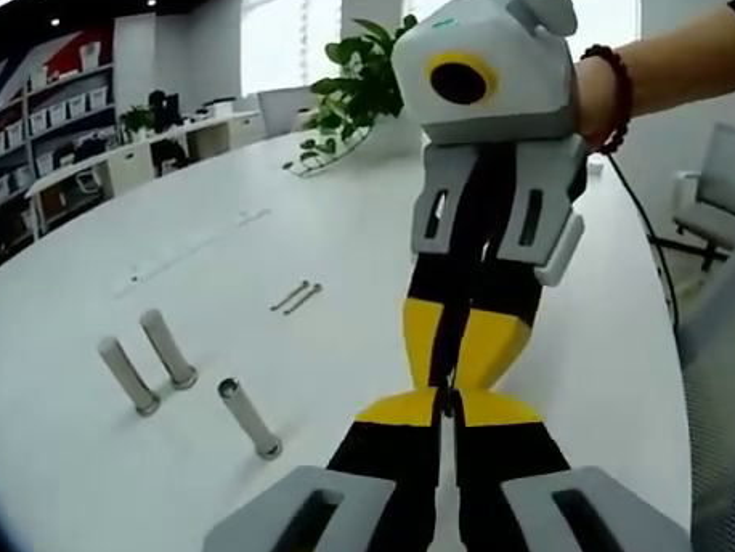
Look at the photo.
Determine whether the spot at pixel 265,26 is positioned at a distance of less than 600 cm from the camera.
Yes
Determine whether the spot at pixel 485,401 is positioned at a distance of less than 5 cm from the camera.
No
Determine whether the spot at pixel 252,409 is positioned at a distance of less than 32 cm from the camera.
Yes
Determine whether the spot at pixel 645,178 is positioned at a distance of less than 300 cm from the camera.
Yes
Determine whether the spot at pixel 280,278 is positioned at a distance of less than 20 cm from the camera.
No
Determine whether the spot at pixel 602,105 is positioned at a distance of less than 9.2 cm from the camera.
No
